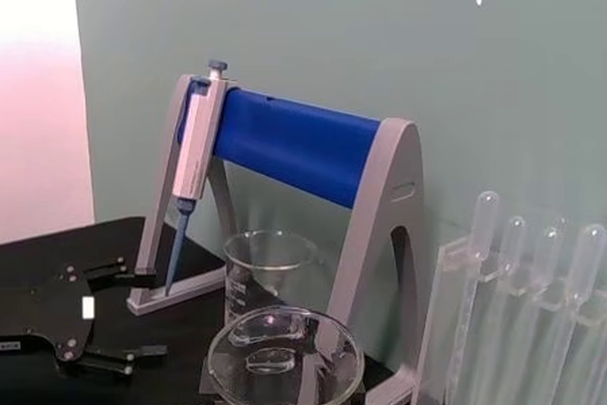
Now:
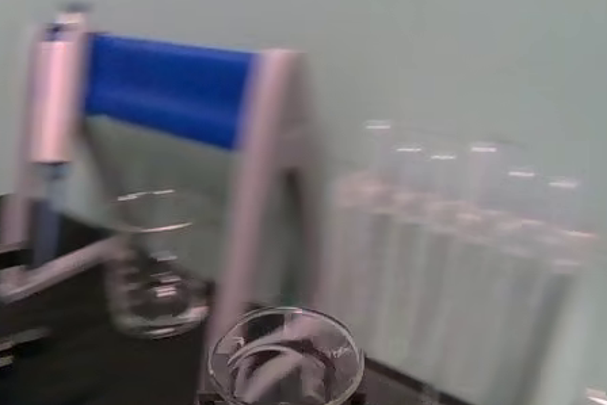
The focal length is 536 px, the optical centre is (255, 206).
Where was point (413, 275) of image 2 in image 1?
[514, 346]
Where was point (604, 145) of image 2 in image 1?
out of view
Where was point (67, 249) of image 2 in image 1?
[186, 275]
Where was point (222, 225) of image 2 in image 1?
[330, 271]
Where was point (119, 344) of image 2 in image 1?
hidden
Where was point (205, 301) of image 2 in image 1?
hidden
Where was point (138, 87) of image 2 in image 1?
[267, 141]
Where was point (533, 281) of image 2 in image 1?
out of view
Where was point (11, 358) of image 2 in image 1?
[135, 365]
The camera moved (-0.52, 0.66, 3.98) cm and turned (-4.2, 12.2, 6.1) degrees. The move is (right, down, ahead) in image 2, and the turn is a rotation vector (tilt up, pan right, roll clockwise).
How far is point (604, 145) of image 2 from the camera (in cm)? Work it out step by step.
In image 1: out of view, so can't triangulate
Depth by eye ≈ 32.4 cm
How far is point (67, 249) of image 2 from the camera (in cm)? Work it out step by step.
In image 1: (186, 275)
Lens distortion: small
With the camera's turn undone = (186, 275) rotated by (4.2, -12.2, -6.1) degrees = (72, 251)
Parallax in x = 72 - 67 = 5 px, too small to triangulate
Depth by eye ≈ 66.4 cm
